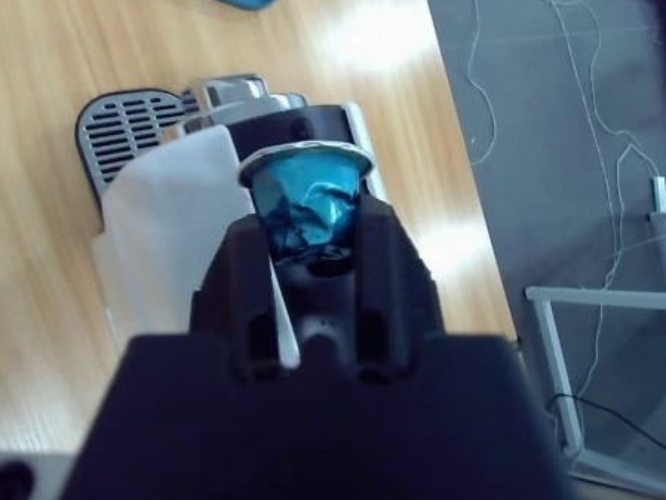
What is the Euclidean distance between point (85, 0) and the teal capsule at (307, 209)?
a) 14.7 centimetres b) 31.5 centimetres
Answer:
b) 31.5 centimetres
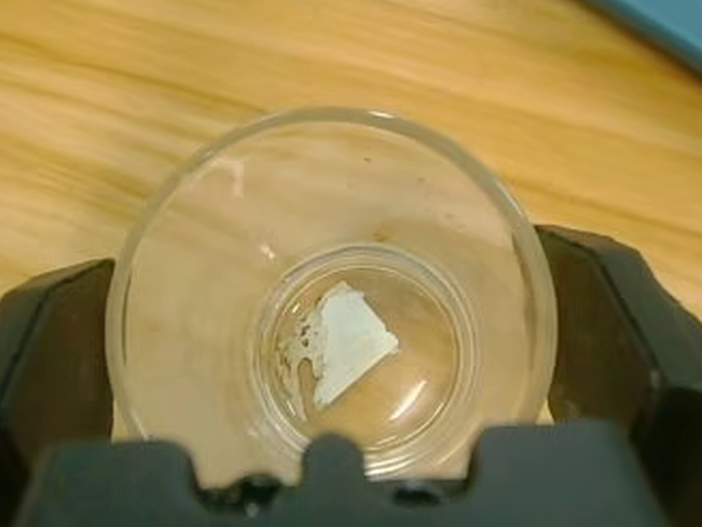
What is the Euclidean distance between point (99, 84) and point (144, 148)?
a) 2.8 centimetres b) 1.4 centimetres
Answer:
a) 2.8 centimetres
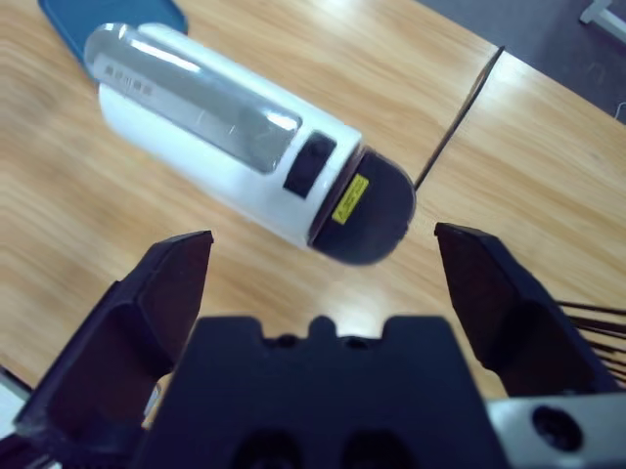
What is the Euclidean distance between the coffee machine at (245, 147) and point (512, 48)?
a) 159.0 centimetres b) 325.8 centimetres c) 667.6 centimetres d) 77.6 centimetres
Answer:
a) 159.0 centimetres
